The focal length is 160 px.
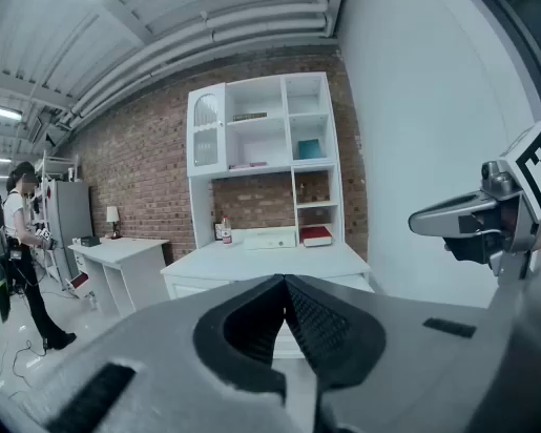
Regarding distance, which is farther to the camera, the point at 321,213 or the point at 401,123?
the point at 321,213

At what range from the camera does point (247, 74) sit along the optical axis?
1145 mm

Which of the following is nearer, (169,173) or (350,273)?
(350,273)

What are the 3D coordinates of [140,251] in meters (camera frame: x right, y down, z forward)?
(-1.074, 0.315, 1.122)

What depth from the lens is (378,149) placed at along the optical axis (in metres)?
0.91

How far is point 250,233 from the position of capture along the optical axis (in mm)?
1261

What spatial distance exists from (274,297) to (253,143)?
1.24m

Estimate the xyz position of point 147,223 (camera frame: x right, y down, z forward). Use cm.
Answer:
(-132.9, 10.3, 150.7)

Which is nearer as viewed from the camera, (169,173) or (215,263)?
(215,263)

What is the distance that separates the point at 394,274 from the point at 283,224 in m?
0.91

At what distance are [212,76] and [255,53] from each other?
497 millimetres

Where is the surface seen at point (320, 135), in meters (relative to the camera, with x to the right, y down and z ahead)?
(0.387, -0.626, 1.084)

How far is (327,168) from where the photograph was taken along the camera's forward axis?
101.4 centimetres

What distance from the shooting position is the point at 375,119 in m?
0.86

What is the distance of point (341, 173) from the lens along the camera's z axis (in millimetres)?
1186

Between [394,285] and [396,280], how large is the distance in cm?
4.9

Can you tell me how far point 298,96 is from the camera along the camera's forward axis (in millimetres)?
1063

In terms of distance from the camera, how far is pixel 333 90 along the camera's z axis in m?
1.08

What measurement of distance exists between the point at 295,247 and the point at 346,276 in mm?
380

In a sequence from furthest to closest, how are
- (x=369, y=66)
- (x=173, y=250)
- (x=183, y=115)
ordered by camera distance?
1. (x=173, y=250)
2. (x=183, y=115)
3. (x=369, y=66)

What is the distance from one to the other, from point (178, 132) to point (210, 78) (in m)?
0.64

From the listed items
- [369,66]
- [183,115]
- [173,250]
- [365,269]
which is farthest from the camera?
[173,250]

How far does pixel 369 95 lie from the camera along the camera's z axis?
2.755 ft
